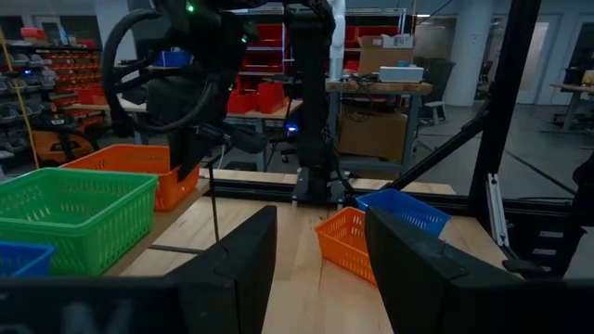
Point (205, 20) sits 0.302m from the camera.
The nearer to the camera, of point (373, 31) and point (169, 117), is point (169, 117).
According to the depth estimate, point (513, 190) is 2.911m from the camera.
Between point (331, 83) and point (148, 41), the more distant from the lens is point (331, 83).
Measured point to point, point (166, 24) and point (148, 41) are 0.025m apart.
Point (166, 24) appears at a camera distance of 0.274m.
